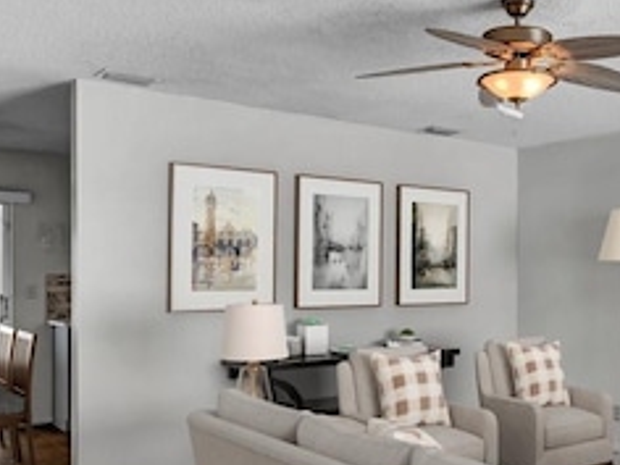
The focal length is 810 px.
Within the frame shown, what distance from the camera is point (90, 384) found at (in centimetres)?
501

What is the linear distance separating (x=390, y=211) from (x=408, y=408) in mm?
2024

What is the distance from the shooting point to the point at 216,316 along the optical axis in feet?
17.9

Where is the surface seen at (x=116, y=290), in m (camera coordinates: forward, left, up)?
(5.12, 1.06, -0.35)

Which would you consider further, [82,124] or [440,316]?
[440,316]

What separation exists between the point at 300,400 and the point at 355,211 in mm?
1490

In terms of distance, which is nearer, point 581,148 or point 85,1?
point 85,1

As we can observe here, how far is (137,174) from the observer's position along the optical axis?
521cm

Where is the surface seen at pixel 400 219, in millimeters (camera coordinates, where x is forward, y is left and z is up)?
(6247, -715, 99)

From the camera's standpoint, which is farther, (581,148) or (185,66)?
(581,148)

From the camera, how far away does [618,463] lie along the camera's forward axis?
3877 millimetres

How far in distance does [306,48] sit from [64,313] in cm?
457

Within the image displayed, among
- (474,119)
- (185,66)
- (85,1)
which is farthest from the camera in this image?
(474,119)

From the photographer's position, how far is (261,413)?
301 cm

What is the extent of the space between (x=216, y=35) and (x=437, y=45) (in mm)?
1018

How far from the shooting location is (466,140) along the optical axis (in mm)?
6606

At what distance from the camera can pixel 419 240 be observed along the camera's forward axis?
634cm

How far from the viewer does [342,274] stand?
5.95m

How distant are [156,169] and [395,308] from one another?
81.4 inches

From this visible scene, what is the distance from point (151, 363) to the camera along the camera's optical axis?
206 inches

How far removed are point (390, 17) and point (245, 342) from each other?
5.79 ft

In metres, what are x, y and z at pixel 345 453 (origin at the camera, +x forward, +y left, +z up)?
(2.44, -0.12, -0.66)

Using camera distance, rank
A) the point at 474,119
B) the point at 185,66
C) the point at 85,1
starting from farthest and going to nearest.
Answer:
the point at 474,119
the point at 185,66
the point at 85,1
